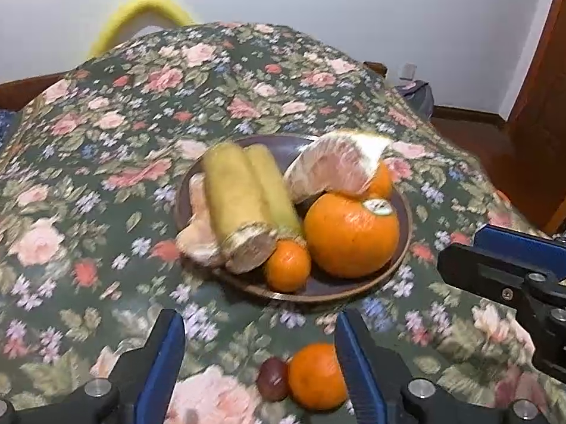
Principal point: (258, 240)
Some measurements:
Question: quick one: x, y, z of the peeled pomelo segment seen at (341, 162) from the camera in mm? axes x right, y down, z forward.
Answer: [55, -43, 246]

